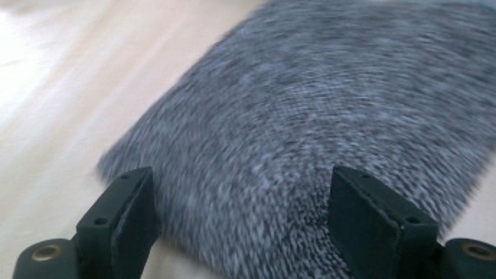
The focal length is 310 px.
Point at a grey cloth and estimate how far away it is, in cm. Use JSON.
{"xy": [356, 83], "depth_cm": 13.9}
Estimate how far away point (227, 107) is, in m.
0.125
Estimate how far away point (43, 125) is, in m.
0.131
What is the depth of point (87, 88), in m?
0.140
